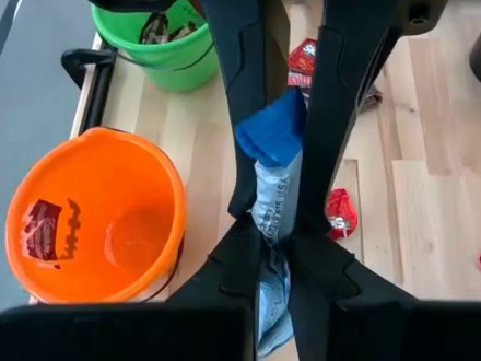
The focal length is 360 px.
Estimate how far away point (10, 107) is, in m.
1.554
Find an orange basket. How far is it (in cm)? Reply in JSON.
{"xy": [95, 217], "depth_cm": 42.6}
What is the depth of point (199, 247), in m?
0.435
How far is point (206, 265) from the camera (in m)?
0.072
